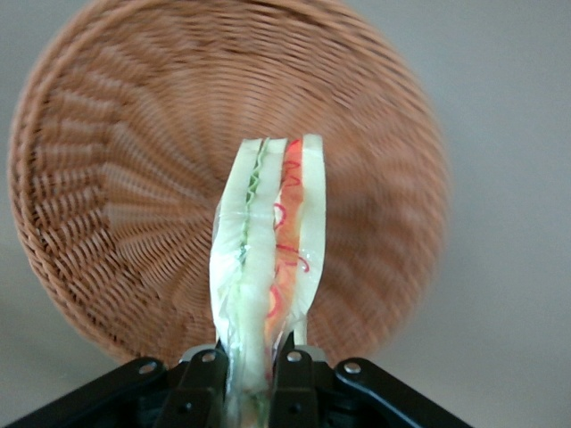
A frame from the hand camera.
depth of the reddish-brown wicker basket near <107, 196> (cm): 27.9
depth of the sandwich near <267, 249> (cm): 13.8
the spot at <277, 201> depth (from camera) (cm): 15.2
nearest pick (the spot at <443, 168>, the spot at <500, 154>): spot at <443, 168>
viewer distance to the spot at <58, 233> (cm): 25.7
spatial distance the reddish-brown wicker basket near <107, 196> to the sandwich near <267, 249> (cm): 19.9
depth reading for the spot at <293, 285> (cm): 13.5
